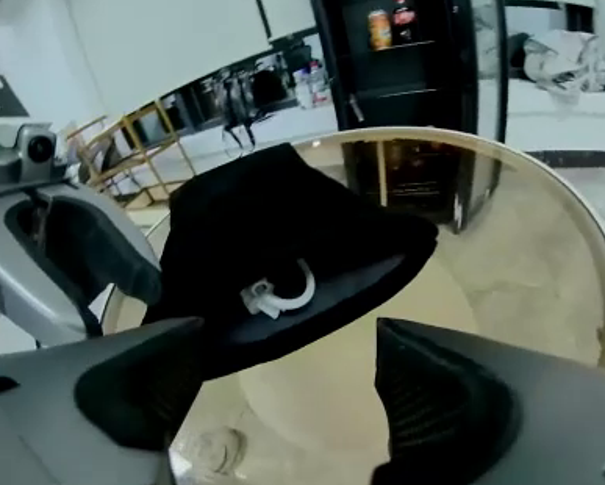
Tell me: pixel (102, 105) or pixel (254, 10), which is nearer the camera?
Pixel (254, 10) is the nearer one.
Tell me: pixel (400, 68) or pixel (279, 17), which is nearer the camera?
Pixel (400, 68) is the nearer one.
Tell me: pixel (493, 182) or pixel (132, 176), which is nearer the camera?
Pixel (493, 182) is the nearer one.
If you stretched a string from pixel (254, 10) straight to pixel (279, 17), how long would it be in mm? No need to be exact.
152 mm
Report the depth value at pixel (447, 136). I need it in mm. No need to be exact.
Looks like 364 mm.
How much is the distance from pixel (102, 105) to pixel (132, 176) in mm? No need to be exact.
I get 783 mm.
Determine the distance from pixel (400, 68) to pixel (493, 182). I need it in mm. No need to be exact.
The distance is about 666 mm.
